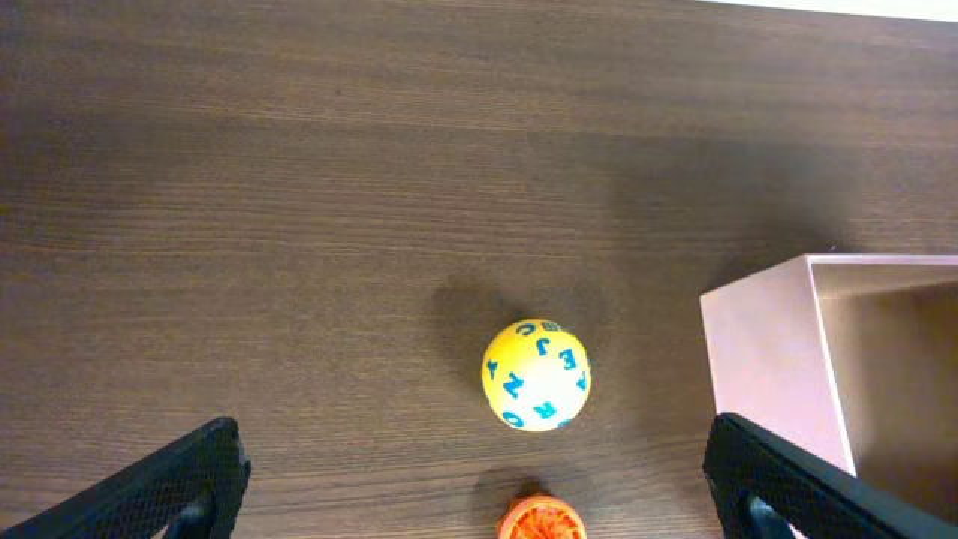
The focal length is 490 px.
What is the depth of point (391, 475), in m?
0.306
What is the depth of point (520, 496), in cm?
31.2
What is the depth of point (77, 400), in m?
0.294
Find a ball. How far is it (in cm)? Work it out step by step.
Location: (536, 373)
Edge pixels: (536, 319), (536, 430)
Span in pixels = 430 - 319 = 111 px
True span ≈ 6.3 cm
Distance = focal length · true span / span in pixels = 490 · 6.3 / 111 = 27.8 cm
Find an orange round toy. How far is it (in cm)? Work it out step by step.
Location: (541, 517)
Edge pixels: (506, 516), (578, 516)
Span in pixels = 578 - 506 = 72 px
True span ≈ 4.3 cm
Distance = focal length · true span / span in pixels = 490 · 4.3 / 72 = 29.3 cm
